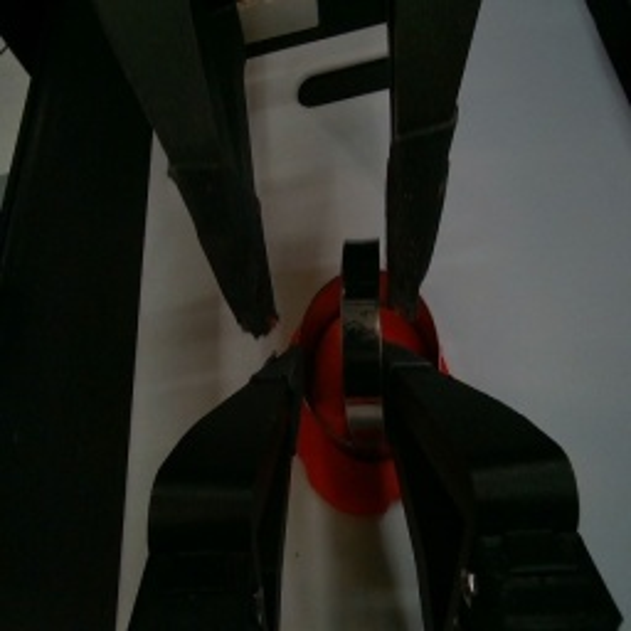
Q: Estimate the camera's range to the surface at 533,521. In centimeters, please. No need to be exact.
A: 7 cm.
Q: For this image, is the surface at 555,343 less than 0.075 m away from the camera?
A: No.
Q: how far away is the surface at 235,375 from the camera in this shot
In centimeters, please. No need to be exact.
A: 18 cm.
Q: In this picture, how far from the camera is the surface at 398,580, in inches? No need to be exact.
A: 6 in.
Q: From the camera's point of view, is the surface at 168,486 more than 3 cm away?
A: Yes.
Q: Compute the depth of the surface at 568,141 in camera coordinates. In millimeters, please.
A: 187 mm.
